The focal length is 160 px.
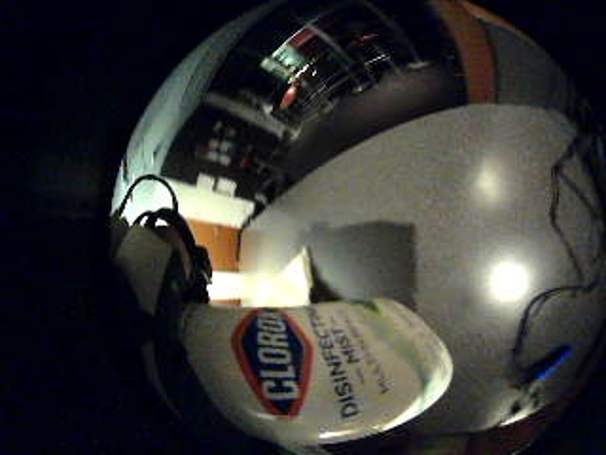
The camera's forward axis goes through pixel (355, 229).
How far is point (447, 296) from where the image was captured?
6.67 inches

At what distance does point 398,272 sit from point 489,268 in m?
0.129

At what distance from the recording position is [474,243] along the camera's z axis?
0.163 meters

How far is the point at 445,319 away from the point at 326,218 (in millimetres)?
251

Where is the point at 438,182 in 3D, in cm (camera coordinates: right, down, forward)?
(11.7, -6.5, 19.2)

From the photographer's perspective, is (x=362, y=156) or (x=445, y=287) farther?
(x=362, y=156)

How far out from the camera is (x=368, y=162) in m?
0.247

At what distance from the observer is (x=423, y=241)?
0.195m

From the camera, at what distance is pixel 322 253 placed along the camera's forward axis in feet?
0.883

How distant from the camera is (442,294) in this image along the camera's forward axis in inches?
6.83

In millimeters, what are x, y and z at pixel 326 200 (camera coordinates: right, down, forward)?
(-54, -55, 287)

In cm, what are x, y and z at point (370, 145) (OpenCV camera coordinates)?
(2.7, -15.0, 25.0)

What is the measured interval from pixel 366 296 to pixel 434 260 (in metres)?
0.112

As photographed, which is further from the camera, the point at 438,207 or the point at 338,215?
the point at 338,215

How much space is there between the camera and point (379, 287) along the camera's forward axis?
0.702 ft

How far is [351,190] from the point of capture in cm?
25.8

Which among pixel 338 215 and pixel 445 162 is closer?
pixel 445 162

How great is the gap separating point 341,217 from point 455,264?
18.8 cm

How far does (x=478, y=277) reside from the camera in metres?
0.154

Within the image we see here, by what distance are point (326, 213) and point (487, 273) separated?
274 mm

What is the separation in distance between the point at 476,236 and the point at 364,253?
0.531 feet
